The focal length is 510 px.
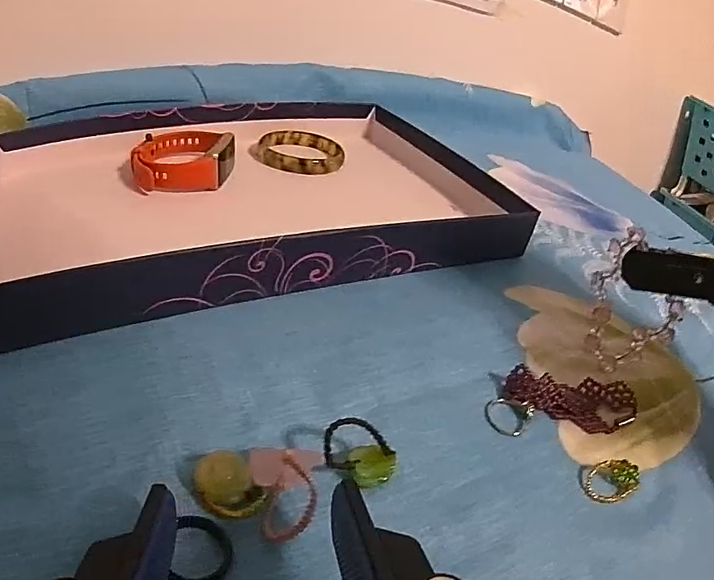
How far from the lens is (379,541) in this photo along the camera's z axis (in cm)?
8.6

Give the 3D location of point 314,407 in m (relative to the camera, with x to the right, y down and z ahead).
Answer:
(-0.015, 0.041, 0.175)

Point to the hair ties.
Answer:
(290, 474)

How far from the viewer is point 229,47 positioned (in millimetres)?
406

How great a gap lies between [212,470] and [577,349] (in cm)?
19.1

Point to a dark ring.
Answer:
(197, 556)

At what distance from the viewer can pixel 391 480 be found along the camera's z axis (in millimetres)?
156

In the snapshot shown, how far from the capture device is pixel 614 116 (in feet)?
2.44

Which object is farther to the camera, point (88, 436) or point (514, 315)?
point (514, 315)

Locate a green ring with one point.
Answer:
[610,478]

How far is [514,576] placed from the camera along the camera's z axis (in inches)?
5.36

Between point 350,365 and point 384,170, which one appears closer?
point 350,365

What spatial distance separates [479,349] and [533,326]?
0.150 feet

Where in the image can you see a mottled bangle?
[302, 152]

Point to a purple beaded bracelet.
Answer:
(569, 400)

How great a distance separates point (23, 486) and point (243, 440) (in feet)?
0.24

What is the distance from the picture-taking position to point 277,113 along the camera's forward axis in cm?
36.8

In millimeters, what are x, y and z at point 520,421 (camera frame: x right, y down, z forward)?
(68, 50, 193)

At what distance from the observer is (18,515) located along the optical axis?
0.361ft

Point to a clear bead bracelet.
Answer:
(610, 322)

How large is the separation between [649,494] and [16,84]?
0.48 metres

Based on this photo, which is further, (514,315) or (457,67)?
(457,67)

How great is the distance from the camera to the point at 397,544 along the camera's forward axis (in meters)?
0.09
